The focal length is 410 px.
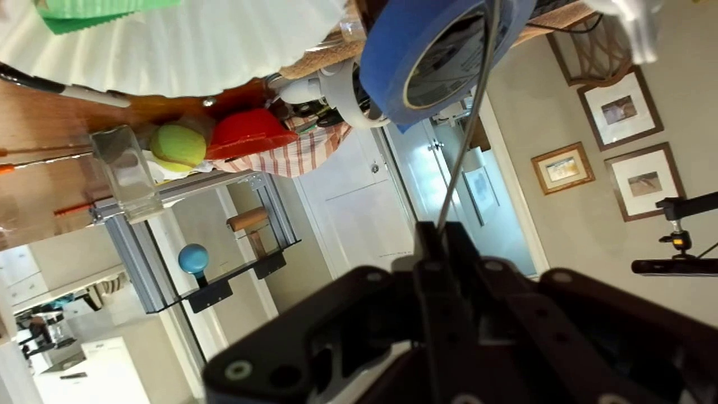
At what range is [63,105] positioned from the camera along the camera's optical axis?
354mm

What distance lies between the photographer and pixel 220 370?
3.28 inches

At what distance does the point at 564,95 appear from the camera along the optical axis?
2.509 meters

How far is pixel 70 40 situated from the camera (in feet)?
0.678

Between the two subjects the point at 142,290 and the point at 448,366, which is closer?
the point at 448,366

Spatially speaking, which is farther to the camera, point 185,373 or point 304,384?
point 185,373

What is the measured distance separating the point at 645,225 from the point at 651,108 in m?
0.684

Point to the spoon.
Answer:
(470,126)

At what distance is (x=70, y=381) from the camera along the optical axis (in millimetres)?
3639

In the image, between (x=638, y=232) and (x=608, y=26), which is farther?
(x=638, y=232)

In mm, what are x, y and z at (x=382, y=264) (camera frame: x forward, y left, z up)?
(3470, -174, -516)

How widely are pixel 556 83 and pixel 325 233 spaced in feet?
7.151

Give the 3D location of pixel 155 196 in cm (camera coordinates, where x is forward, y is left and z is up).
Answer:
(47.7, 24.0, 0.8)

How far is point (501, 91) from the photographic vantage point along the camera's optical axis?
2.697 metres

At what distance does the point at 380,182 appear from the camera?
3288 mm

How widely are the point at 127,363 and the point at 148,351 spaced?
0.161 m

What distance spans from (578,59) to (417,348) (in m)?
2.741

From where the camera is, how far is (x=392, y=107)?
232 mm
